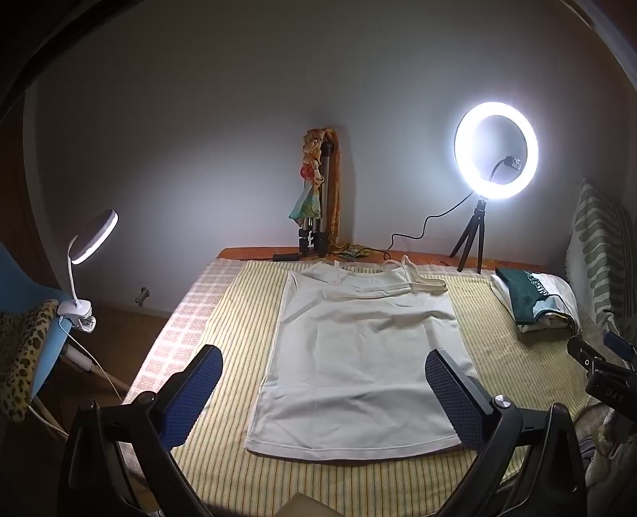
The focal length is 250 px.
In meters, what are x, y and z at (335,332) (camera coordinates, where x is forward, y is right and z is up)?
(0.447, 0.026, -0.112)

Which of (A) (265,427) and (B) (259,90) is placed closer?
(A) (265,427)

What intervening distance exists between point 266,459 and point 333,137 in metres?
0.659

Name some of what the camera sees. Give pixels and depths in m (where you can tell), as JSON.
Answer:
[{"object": "clip lamp", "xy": [92, 243]}, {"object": "yellow striped cloth", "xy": [223, 469], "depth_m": 0.228}]

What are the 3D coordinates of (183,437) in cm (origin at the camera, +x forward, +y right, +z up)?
(6.5, -5.2, -6.2)

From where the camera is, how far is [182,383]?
74mm

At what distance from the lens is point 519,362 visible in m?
0.351

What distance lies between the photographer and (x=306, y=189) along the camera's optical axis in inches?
22.91

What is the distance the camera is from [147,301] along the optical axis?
0.921 meters

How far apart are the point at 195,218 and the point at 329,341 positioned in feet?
1.929

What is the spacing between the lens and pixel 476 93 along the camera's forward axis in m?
0.431

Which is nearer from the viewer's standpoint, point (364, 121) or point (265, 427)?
point (265, 427)

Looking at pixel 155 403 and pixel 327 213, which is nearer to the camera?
pixel 155 403

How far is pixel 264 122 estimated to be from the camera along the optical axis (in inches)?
21.42

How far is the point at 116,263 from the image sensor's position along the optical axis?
81.8cm

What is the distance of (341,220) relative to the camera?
2.241 feet

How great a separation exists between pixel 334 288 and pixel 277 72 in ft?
1.919

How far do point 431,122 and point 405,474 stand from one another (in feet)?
2.440
